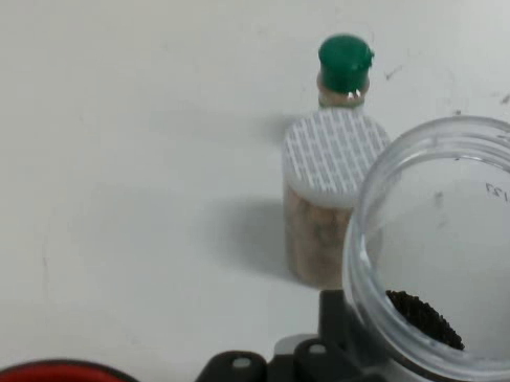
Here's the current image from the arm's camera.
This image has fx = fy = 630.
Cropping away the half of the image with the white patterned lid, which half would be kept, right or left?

left

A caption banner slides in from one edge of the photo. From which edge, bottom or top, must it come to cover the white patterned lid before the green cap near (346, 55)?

bottom

